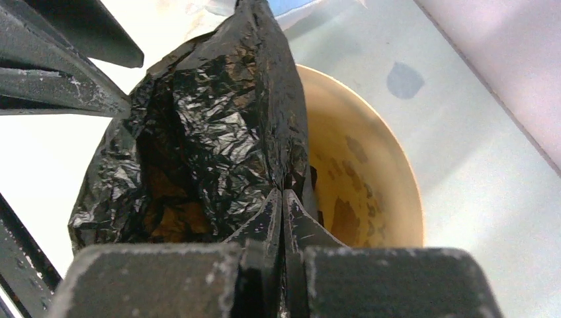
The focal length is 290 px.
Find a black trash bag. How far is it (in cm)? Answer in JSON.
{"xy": [192, 160], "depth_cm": 18.2}
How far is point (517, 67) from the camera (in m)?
0.427
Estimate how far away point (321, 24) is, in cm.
46.7
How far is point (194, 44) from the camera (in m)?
0.213
